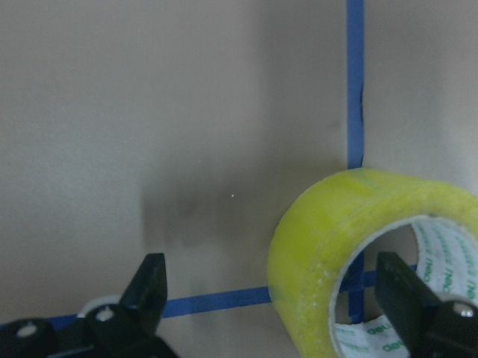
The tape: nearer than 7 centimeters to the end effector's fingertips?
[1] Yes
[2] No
[1]
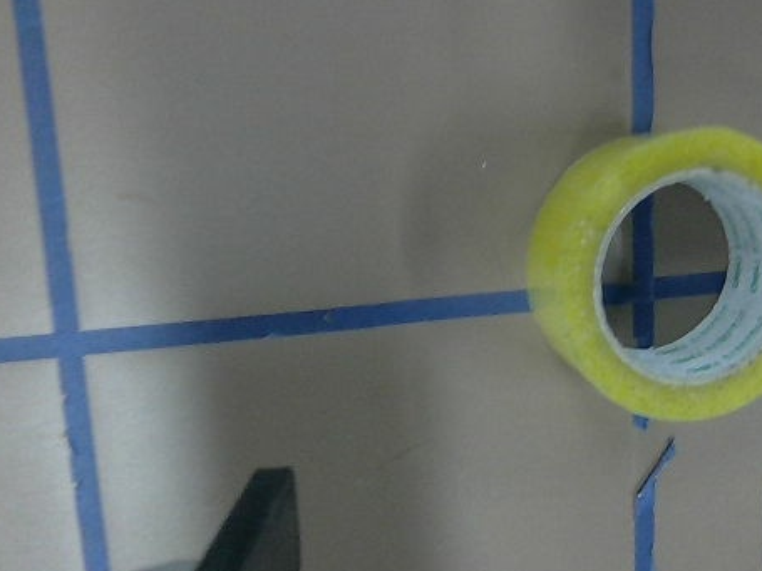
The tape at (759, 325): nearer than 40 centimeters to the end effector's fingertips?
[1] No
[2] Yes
[2]
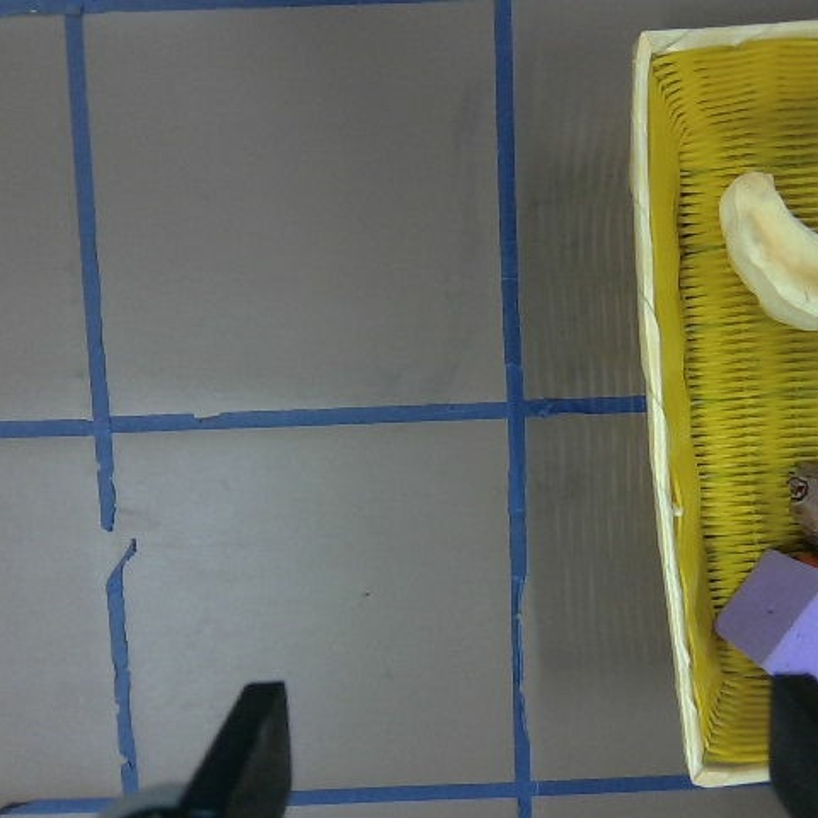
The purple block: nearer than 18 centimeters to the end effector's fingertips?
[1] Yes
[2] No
[2]
